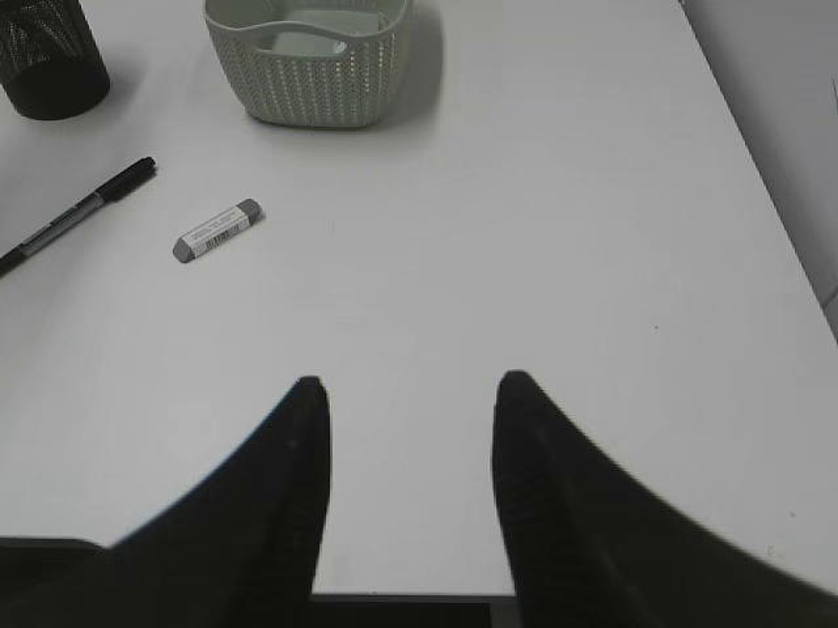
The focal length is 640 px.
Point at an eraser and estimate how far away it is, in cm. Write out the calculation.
Location: (240, 216)
Opposite edges: (174, 255), (258, 206)
Size in pixels = √((258 − 174)² + (255 − 206)²) = 97 px
Actual size ≈ 6.5 cm
Distance from the camera = focal length × actual size / size in pixels = 640 × 6.5 / 97 = 42.9 cm
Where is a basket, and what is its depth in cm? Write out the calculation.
Location: (304, 62)
Opposite edges: (221, 64), (405, 64)
Size in pixels = 405 − 221 = 184 px
Actual size ≈ 13.7 cm
Distance from the camera = focal length × actual size / size in pixels = 640 × 13.7 / 184 = 47.7 cm
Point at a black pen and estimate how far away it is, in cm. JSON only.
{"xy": [135, 175], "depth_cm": 47.3}
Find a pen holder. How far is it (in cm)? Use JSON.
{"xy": [54, 75], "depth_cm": 49.7}
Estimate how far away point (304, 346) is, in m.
0.40
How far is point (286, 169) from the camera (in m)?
0.49
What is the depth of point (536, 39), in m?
0.61
